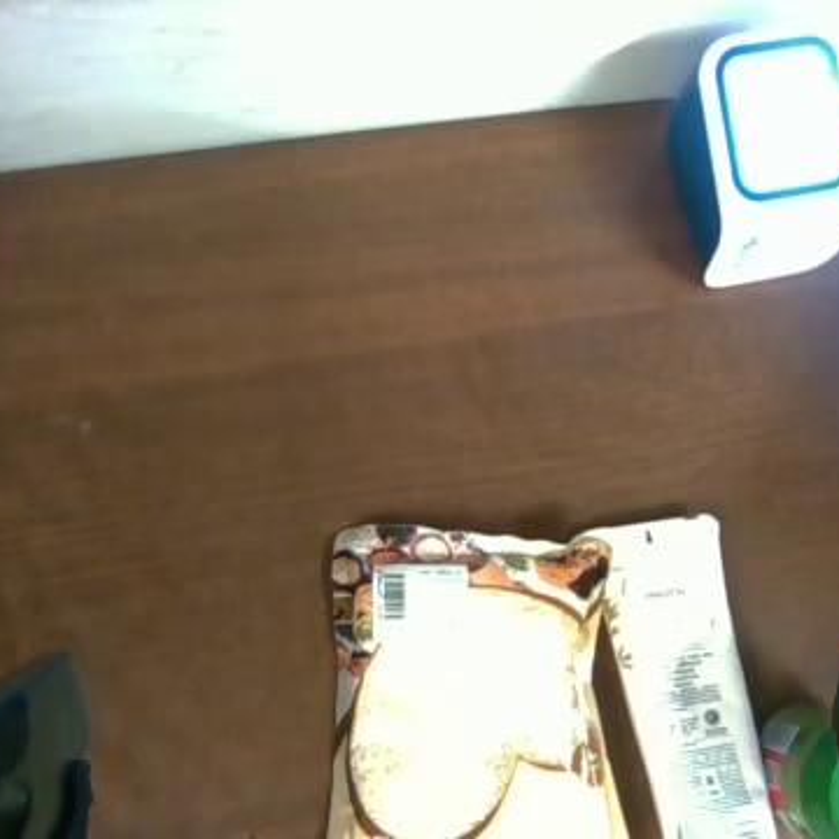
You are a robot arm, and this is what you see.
<question>fingertips to the packet at (471, 758), forward component along the tool axis only?</question>
<answer>19.1 cm</answer>
<question>How much should the hand move in the plane at right angles to the fingers to point right at the packet at (471, 758)?</question>
<answer>right: 0.3 cm / down: 24.1 cm</answer>
